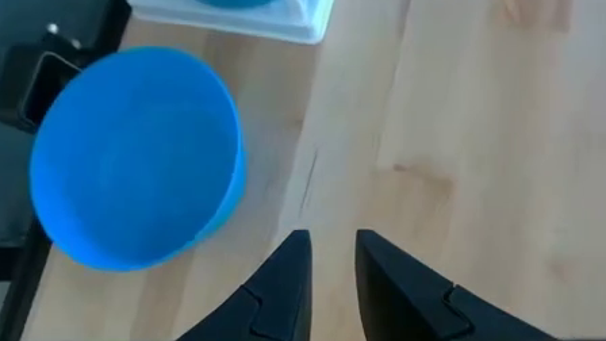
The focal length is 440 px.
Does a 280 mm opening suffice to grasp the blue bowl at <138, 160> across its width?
yes
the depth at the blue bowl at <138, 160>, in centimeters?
26.8 cm
